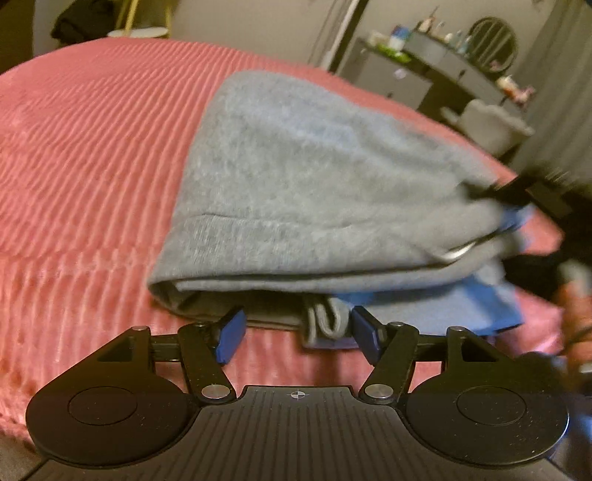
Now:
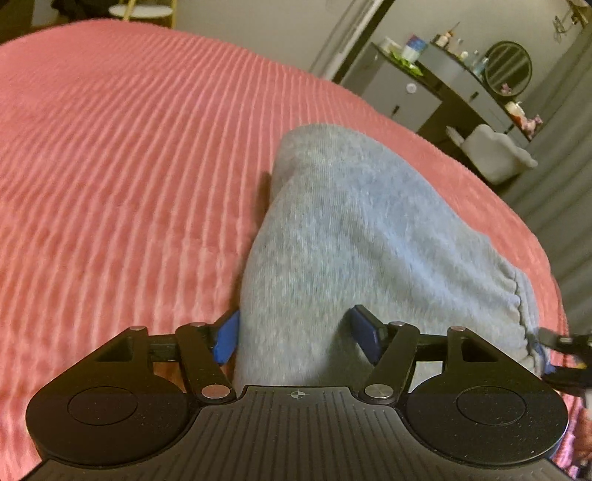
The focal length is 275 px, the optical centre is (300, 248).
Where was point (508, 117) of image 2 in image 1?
[500, 92]
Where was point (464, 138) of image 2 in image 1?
[459, 116]
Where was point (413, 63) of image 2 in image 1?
[399, 51]
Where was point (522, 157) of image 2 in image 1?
[517, 126]
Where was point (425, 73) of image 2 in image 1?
[412, 59]
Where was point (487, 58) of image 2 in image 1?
[470, 36]
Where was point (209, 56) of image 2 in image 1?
[202, 55]
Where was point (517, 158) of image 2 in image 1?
[512, 128]
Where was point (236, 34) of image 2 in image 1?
[230, 44]
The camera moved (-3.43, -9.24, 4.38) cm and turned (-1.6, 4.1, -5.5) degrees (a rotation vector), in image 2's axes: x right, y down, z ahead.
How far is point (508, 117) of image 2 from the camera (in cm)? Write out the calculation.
Match in image 1: (500, 92)
Lens distortion: too large to triangulate
Depth ≈ 123.2 cm
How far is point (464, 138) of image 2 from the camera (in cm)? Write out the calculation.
Match in image 1: (459, 116)
Lens distortion: too large to triangulate
Depth ≈ 143.0 cm
